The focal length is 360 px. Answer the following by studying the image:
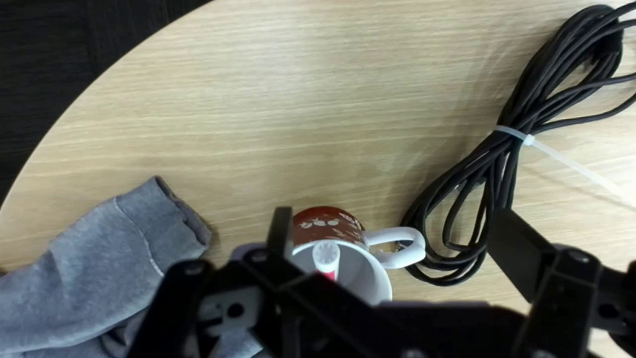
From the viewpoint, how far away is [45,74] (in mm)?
999

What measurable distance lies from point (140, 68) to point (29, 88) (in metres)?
0.958

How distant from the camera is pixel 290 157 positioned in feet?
1.103

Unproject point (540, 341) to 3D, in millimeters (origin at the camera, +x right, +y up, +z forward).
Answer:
(44, -32, 73)

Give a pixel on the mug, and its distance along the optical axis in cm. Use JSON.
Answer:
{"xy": [324, 227], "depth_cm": 28.7}

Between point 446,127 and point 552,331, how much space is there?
282 mm

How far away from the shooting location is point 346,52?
320 millimetres

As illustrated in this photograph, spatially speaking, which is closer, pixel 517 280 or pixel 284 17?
pixel 517 280

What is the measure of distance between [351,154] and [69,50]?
1.017 meters

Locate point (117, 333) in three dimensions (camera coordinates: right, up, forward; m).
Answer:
(-0.179, -0.134, 0.320)

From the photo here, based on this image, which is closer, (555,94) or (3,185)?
(555,94)

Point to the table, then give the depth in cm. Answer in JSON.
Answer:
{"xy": [248, 125], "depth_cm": 32.9}

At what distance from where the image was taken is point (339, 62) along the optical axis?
321 millimetres

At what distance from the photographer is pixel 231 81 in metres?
0.321

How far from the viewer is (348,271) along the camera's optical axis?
0.330 m

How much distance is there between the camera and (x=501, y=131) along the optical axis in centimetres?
31.0

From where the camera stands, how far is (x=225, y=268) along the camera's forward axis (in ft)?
0.387

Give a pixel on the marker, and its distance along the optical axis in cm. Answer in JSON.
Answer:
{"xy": [327, 257], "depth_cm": 25.8}

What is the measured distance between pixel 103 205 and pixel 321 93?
0.211m

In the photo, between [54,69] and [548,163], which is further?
[54,69]
